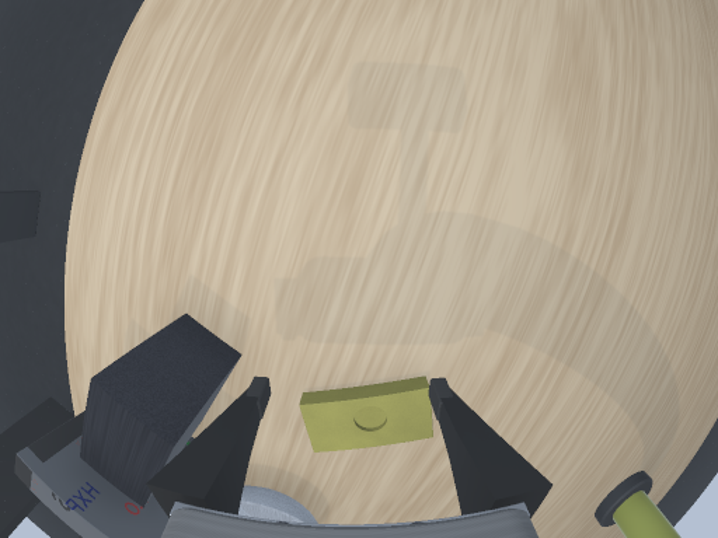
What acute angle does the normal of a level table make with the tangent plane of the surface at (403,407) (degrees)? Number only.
90
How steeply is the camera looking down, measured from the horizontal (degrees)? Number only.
79
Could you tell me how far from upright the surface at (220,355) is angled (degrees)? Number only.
0
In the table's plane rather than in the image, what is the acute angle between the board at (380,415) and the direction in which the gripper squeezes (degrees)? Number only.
10
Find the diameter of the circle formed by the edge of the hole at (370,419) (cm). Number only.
2.1
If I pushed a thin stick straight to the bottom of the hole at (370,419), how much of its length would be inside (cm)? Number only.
0.4
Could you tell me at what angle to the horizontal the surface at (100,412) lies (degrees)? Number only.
0
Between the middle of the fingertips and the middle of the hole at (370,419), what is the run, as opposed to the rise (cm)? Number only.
4.3
